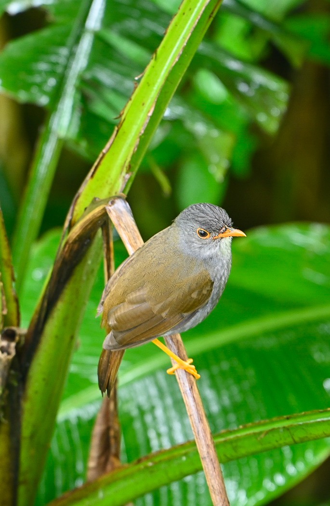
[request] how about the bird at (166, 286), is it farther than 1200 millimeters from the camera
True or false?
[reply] false
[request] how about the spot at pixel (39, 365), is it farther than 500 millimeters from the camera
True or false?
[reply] true
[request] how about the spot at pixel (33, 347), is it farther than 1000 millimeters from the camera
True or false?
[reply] false
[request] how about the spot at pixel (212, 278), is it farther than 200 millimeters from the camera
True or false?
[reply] true
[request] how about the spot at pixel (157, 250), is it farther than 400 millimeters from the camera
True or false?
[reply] true
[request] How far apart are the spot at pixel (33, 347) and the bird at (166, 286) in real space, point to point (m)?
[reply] 0.199 meters
